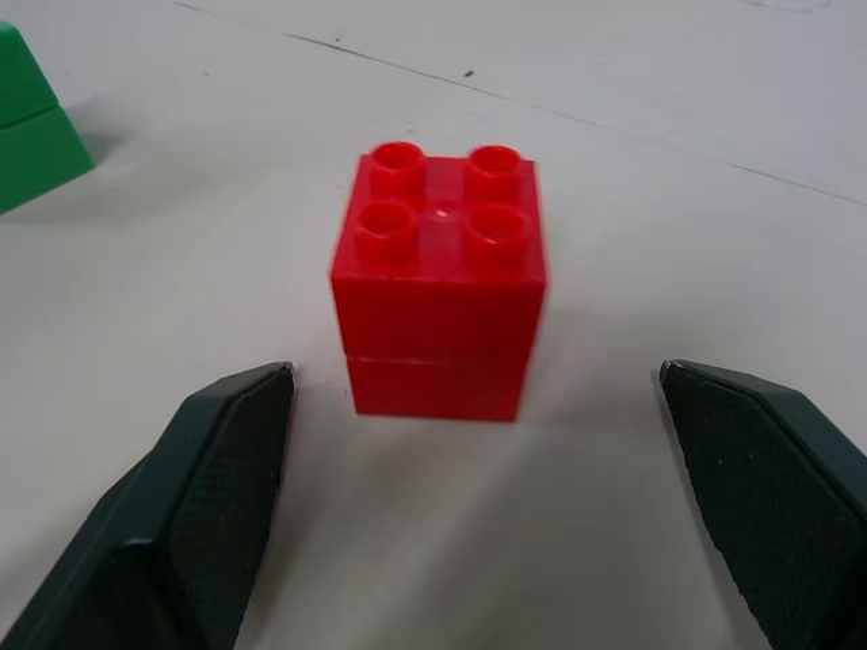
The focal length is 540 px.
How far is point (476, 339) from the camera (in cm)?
8.5
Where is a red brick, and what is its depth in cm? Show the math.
Location: (439, 280)
Edge pixels: (337, 249), (544, 257)
Apparent size = √((544 − 337)² + (257 − 249)²) = 207 px
Physical size ≈ 3.1 cm
Depth = focal length × physical size ÷ apparent size = 540 × 3.1 ÷ 207 = 8.1 cm
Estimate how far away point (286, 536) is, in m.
0.089
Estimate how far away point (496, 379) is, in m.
0.092
